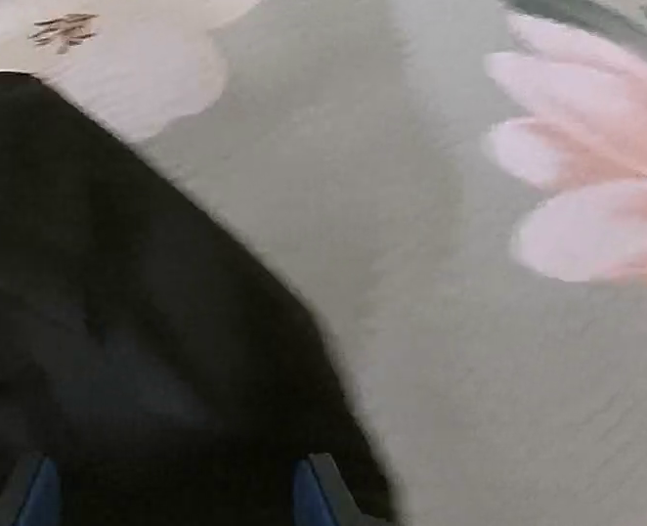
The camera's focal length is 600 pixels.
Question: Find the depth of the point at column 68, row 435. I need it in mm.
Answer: 140 mm.

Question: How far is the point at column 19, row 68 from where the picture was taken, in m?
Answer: 0.231 m.

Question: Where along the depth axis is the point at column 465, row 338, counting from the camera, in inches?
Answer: 7.1 in.

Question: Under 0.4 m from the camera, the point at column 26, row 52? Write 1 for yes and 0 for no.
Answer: 1

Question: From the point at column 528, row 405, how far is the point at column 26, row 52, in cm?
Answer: 24.5 cm.

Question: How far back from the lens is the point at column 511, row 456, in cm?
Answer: 16.4 cm.

